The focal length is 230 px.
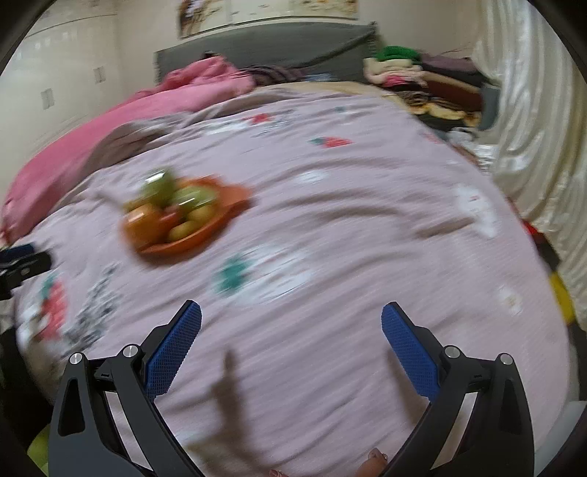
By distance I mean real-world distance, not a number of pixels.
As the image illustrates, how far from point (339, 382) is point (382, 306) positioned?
0.062 meters

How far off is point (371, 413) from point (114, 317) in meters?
0.220

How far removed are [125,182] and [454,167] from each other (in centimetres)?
56.8

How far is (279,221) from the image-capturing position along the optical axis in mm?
211

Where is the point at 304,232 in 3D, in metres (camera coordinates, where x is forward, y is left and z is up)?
(0.204, -0.012, 0.009)

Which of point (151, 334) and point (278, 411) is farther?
point (278, 411)

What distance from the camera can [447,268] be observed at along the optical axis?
0.168 metres

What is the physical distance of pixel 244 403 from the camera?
4.17 inches

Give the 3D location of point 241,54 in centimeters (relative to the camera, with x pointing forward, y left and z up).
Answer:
(145.1, 43.8, 166.9)

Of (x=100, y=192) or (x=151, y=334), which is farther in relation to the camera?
(x=100, y=192)

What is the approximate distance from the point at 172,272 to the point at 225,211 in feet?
0.256

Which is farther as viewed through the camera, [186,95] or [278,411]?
[186,95]

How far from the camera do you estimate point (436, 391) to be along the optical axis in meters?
0.052

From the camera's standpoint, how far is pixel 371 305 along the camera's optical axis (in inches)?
5.86

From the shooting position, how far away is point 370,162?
27.8 centimetres

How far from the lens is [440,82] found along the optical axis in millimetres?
993

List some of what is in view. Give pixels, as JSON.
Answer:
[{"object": "grey upholstered headboard", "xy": [271, 44]}]

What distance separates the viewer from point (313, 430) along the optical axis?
9.3 cm
